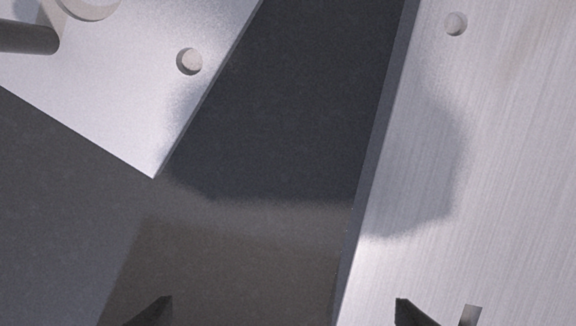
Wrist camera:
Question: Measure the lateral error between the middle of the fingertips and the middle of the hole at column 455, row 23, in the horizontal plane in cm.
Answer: 11 cm.

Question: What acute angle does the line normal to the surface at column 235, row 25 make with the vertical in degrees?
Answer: 0°.

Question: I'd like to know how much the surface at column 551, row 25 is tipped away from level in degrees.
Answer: 0°.

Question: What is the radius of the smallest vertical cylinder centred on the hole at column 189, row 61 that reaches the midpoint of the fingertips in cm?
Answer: 9 cm.

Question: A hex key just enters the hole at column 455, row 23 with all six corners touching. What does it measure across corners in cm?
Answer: 1 cm.

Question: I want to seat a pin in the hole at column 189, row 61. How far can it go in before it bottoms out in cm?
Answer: 1 cm.

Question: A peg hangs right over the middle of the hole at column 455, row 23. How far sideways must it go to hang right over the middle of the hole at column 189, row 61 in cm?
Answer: 11 cm.

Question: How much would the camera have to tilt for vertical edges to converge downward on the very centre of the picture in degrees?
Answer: 12°.

